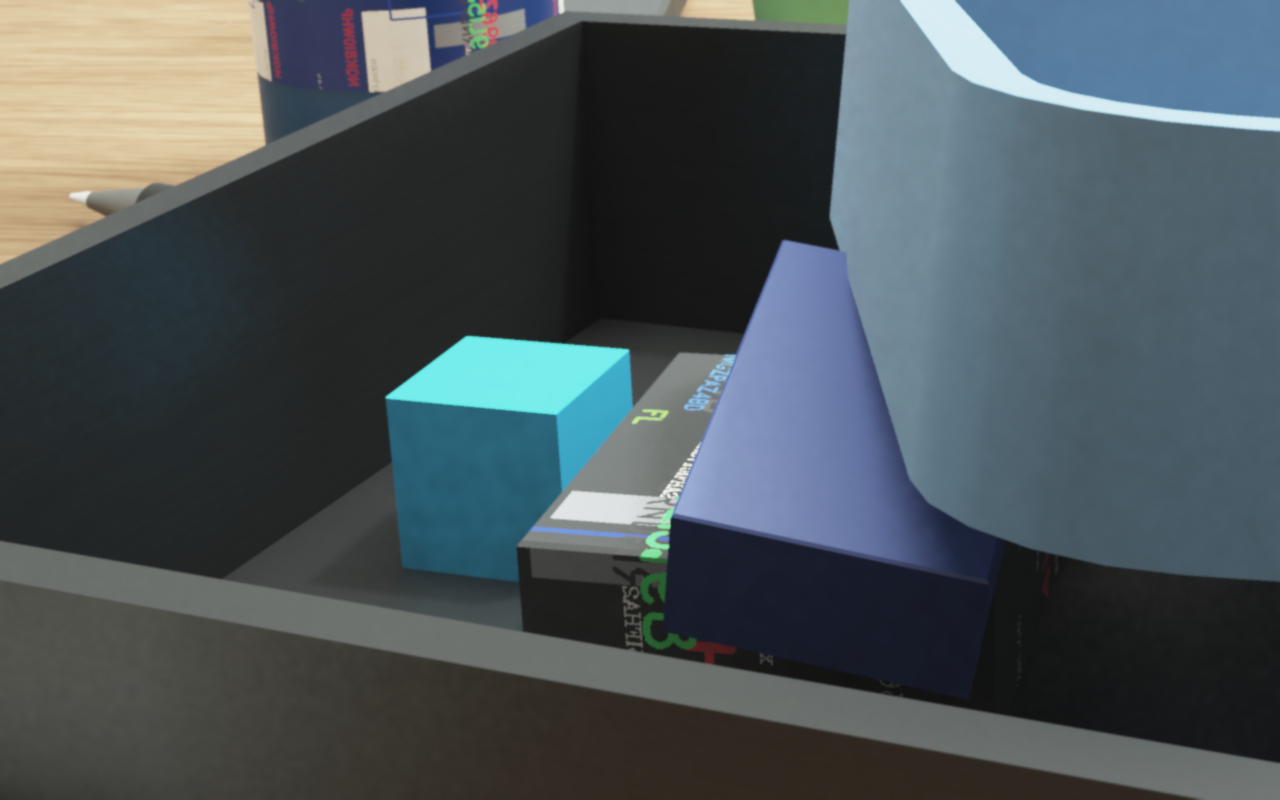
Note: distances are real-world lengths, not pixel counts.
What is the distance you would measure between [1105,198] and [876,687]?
14.1cm

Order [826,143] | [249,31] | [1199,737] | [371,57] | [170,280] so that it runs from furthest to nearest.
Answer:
[249,31] > [371,57] > [826,143] > [170,280] > [1199,737]

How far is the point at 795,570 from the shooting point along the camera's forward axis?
0.341 metres

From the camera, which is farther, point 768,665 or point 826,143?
point 826,143

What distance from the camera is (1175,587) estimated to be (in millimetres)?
430

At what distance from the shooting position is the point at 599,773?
0.835ft

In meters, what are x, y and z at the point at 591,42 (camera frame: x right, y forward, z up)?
(-0.011, 0.559, 0.082)

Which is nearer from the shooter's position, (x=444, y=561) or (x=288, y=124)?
(x=444, y=561)

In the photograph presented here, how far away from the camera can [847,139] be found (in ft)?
1.333

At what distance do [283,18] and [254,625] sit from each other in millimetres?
415

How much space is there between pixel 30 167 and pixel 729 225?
29.2 cm

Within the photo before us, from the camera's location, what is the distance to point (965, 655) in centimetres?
34.2

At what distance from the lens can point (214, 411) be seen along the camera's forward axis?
447 mm

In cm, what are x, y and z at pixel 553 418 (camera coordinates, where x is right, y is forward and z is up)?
(-1.5, 43.2, -0.3)

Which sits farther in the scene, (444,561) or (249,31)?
(249,31)

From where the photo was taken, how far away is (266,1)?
2.181 ft

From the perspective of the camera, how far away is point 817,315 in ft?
1.247

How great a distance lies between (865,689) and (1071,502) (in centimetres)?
12.2

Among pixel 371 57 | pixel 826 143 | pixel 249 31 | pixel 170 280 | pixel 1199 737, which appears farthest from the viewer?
pixel 249 31

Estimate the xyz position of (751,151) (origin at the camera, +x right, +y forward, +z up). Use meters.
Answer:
(0.025, 0.551, 0.056)

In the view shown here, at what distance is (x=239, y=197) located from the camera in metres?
0.447

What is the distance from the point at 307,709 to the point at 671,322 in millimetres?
313

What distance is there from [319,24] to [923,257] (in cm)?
39.1
